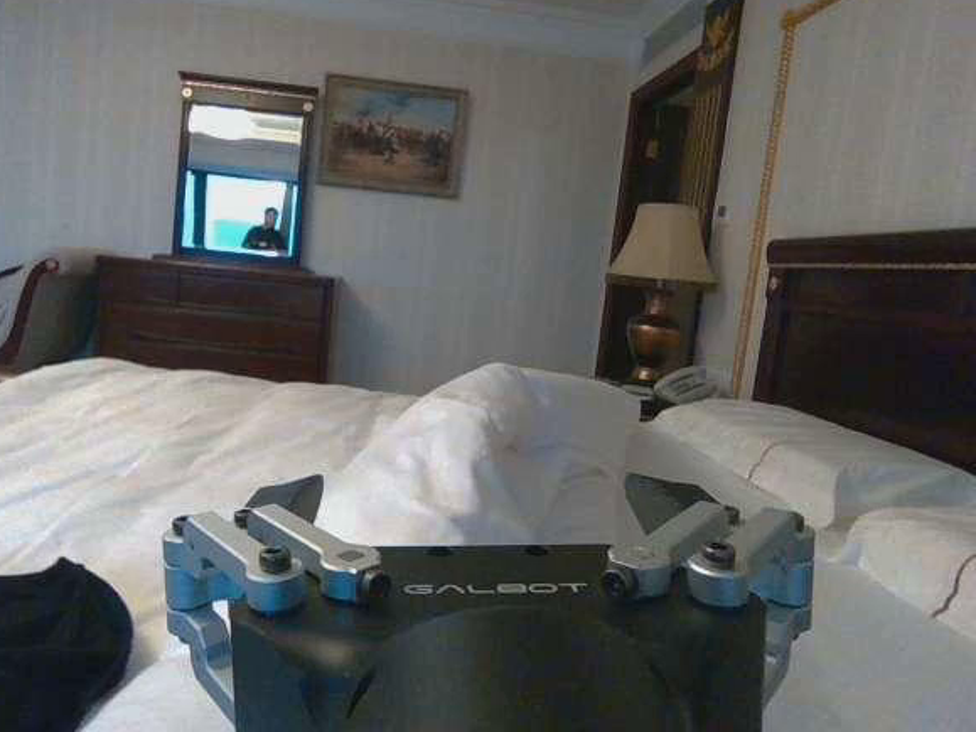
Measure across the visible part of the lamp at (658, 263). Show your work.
Real size ≈ 55.2 cm
Opposite edges: (647, 205), (675, 347)
Size in the image = √((675 - 647)² + (347 - 205)²) = 145 px
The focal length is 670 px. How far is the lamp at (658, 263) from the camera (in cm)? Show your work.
Distance = focal length · real size / size in the image = 670 · 55.2 / 145 = 255.1 cm
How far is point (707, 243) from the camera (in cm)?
266.3
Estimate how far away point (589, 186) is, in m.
3.746
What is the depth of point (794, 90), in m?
2.185
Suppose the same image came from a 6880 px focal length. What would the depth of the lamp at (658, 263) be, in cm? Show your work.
Distance = focal length · real size / size in the image = 6880 · 55.2 / 145 = 2619.1 cm
